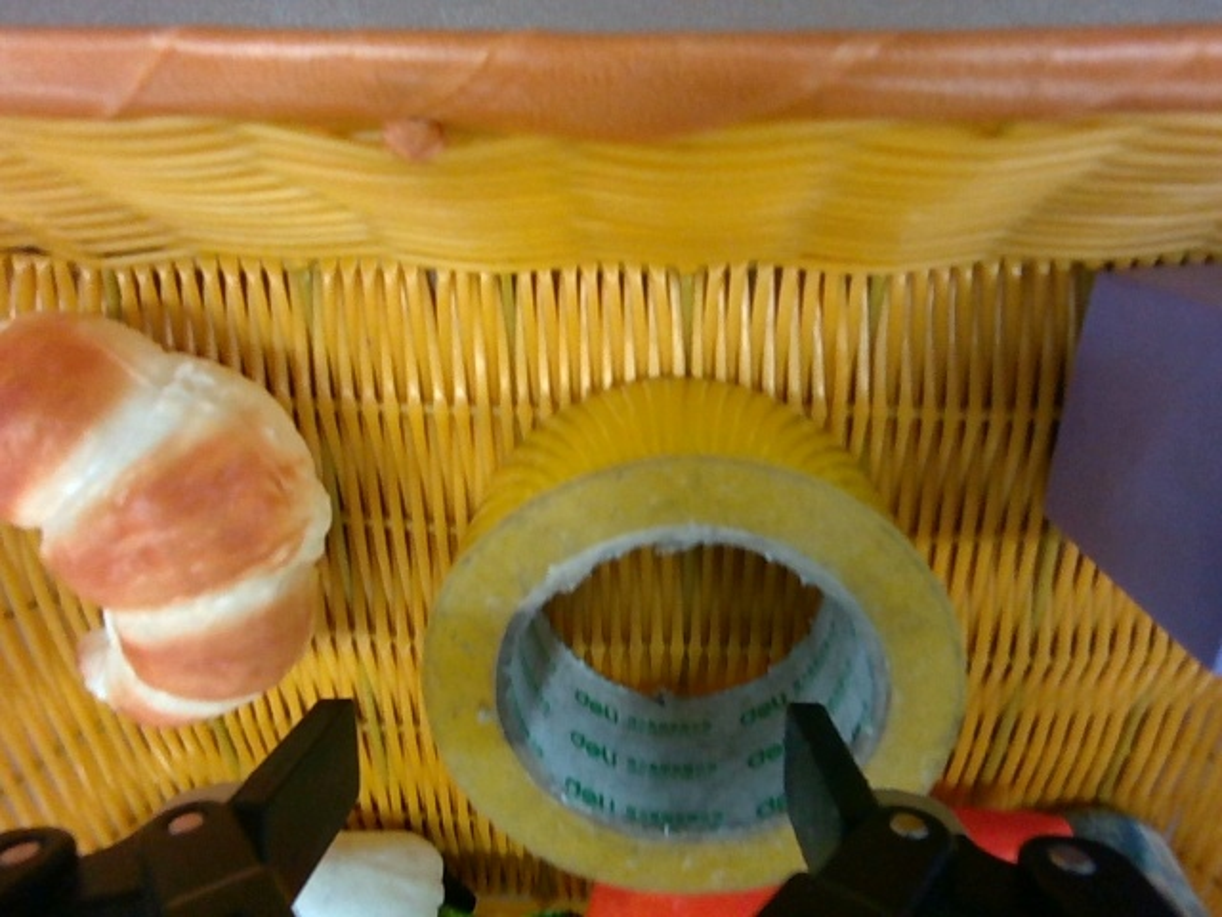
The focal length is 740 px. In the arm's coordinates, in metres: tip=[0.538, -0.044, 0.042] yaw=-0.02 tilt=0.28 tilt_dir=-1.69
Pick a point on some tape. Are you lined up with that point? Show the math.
Tape: pixel (695, 660)
Going straight down, the gripper lands at: (583, 636)
Error right in the image: about 0.031 m
Error up in the image: about -0.008 m
Image right, in the arm's axes = (cos(yaw), sin(yaw)) = (cos(-0.02), sin(-0.02)) = (1.000, -0.020)
Image up, in the arm's axes = (-sin(yaw), cos(yaw)) = (0.020, 1.000)
Move = error right * image right + error up * image up = 0.031 * (1.000, -0.020) + (-0.008) * (0.020, 1.000) = (0.031, -0.009) m
Goal = tip + move = (0.538, -0.044) + (0.031, -0.009) = (0.569, -0.053) m
Length of the move = sqrt(0.031^2 + (-0.009)^2) = 0.032 m
Lined up (within 0.02 m)? 0.032 >= 0.02, so no
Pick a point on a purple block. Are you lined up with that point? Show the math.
Purple block: pixel (1146, 451)
Going straight down, the gripper lands at: (583, 636)
Error right in the image: about 0.117 m
Error up in the image: about 0.064 m
Image right, in the arm's axes = (cos(yaw), sin(yaw)) = (cos(-0.02), sin(-0.02)) = (1.000, -0.020)
Image up, in the arm's axes = (-sin(yaw), cos(yaw)) = (0.020, 1.000)
Move = error right * image right + error up * image up = 0.117 * (1.000, -0.020) + 0.064 * (0.020, 1.000) = (0.118, 0.062) m
Goal = tip + move = (0.538, -0.044) + (0.118, 0.062) = (0.656, 0.018) m
Length of the move = sqrt(0.118^2 + 0.062^2) = 0.133 m
Lined up (within 0.02 m)? 0.133 >= 0.02, so no
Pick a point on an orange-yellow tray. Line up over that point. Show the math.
Orange-yellow tray: pixel (611, 79)
Going straight down, the gripper lands at: (583, 636)
Error right in the image: about 0.013 m
Error up in the image: about 0.129 m
Image right, in the arm's axes = (cos(yaw), sin(yaw)) = (cos(-0.02), sin(-0.02)) = (1.000, -0.020)
Image up, in the arm's axes = (-sin(yaw), cos(yaw)) = (0.020, 1.000)
Move = error right * image right + error up * image up = 0.013 * (1.000, -0.020) + 0.129 * (0.020, 1.000) = (0.016, 0.129) m
Goal = tip + move = (0.538, -0.044) + (0.016, 0.129) = (0.554, 0.085) m
Length of the move = sqrt(0.016^2 + 0.129^2) = 0.130 m
Lined up already (within 0.02 m)? 0.130 >= 0.02, so no
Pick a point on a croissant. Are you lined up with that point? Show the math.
Croissant: pixel (165, 509)
Going straight down, the gripper lands at: (583, 636)
Error right in the image: about -0.073 m
Error up in the image: about 0.061 m
Image right, in the arm's axes = (cos(yaw), sin(yaw)) = (cos(-0.02), sin(-0.02)) = (1.000, -0.020)
Image up, in the arm's axes = (-sin(yaw), cos(yaw)) = (0.020, 1.000)
Move = error right * image right + error up * image up = -0.073 * (1.000, -0.020) + 0.061 * (0.020, 1.000) = (-0.072, 0.062) m
Goal = tip + move = (0.538, -0.044) + (-0.072, 0.062) = (0.466, 0.018) m
Length of the move = sqrt((-0.072)^2 + 0.062^2) = 0.095 m
Lined up (within 0.02 m)? 0.095 >= 0.02, so no
